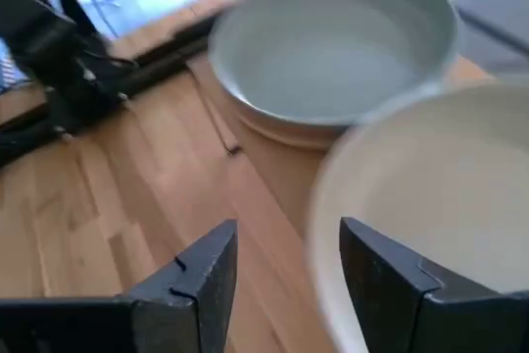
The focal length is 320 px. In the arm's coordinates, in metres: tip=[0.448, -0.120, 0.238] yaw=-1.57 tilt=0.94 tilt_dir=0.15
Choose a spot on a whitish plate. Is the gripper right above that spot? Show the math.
Whitish plate: at (459, 196)
Where the gripper would land: (320, 326)
Error right in the picture ≈ 0.087 m
Error up in the picture ≈ 0.041 m
Picture right, in the arm's axes = (cos(yaw), sin(yaw)) = (cos(-1.57), sin(-1.57)) = (0.001, -1.000)
Picture up, in the arm's axes = (-sin(yaw), cos(yaw)) = (1.000, 0.001)
Move = error right × picture right + error up × picture up = 0.087 × (0.001, -1.000) + 0.041 × (1.000, 0.001) = (0.041, -0.087) m
Goal = tip + move = (0.448, -0.120) + (0.041, -0.087) = (0.489, -0.207) m
Distance to move = √(0.041² + (-0.087)²) = 0.096 m
Lined up (within 0.02 m)? 0.096 ≥ 0.02, so no
